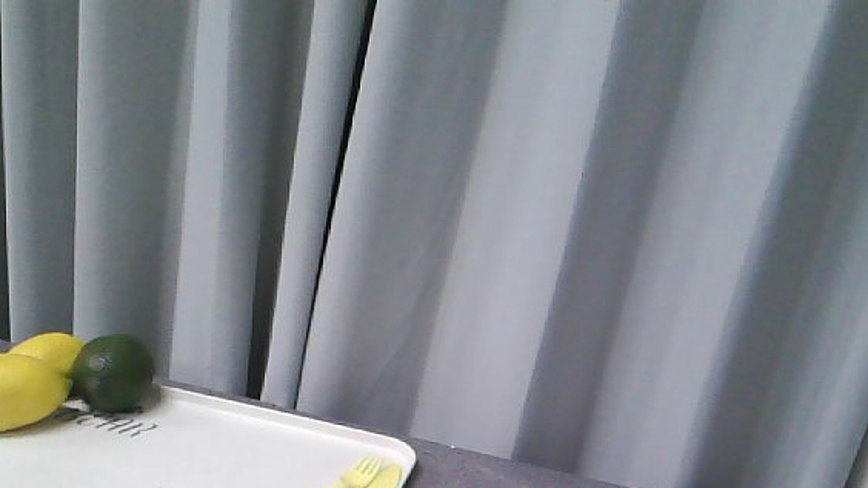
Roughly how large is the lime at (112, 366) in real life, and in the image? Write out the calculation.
Real size ~ 6.8 cm
Opposite edges: (112, 334), (112, 411)
Size in the image = 411 - 334 = 77 px
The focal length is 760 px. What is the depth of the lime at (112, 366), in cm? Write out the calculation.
Distance from the camera = focal length * real size / size in the image = 760 * 6.8 / 77 = 67.1 cm
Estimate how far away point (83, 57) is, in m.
0.684
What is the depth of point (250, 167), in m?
0.704
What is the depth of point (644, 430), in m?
0.722
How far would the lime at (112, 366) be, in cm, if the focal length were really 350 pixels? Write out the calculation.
Distance from the camera = focal length * real size / size in the image = 350 * 6.8 / 77 = 30.9 cm
